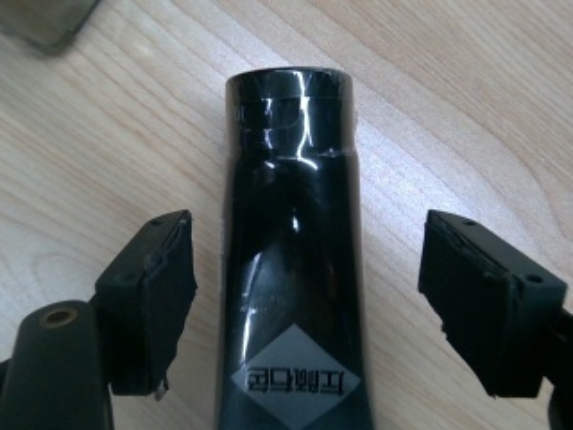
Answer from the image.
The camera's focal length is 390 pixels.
worktop visible?

yes

Can you see the black tube?

yes

